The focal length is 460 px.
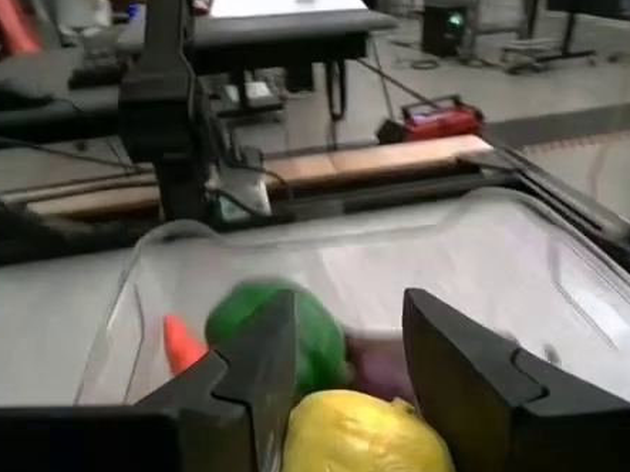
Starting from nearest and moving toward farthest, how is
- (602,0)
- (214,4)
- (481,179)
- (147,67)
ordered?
(147,67) → (481,179) → (214,4) → (602,0)

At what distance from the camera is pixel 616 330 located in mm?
345

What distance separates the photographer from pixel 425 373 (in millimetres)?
90

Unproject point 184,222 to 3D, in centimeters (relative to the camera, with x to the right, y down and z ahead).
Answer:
(-13.1, -1.4, 46.1)

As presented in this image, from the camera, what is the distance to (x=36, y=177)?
0.617m

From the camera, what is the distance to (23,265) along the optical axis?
0.444 metres

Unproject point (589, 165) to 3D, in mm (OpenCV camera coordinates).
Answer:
(1465, -376, 2504)

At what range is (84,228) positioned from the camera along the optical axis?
454 millimetres

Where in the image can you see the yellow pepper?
[364, 437]

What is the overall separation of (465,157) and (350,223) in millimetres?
179

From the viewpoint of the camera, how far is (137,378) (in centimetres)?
32.5

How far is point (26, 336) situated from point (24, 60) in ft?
2.529

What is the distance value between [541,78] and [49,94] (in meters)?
3.984

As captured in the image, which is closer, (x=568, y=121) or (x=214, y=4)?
(x=214, y=4)

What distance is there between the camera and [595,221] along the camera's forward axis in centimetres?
44.1

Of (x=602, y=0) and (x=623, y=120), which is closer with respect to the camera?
(x=623, y=120)

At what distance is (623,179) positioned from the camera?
234.8 centimetres

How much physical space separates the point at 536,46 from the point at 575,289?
459.2 centimetres
